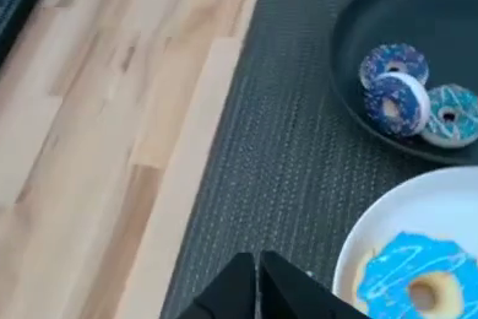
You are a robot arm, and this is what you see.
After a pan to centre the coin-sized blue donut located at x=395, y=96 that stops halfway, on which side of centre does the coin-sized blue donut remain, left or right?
right
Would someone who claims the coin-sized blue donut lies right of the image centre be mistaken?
no
